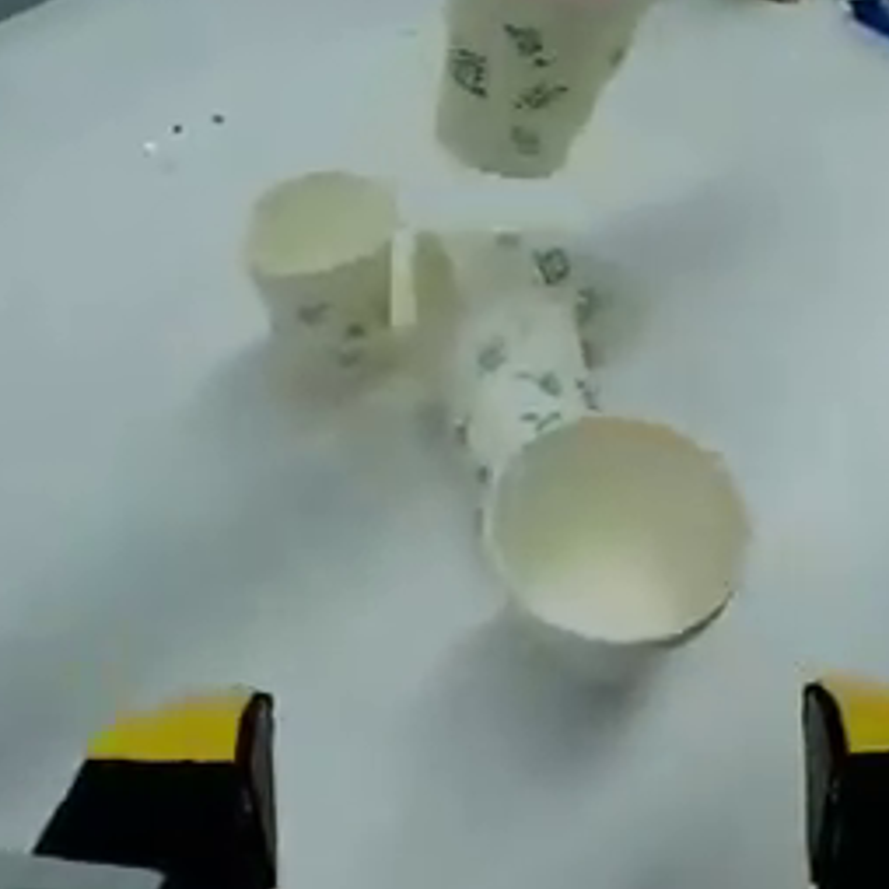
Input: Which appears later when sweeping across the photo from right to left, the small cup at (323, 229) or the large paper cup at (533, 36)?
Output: the small cup
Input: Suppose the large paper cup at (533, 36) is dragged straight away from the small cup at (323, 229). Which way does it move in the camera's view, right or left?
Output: right
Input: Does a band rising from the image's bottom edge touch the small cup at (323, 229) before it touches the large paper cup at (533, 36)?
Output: yes
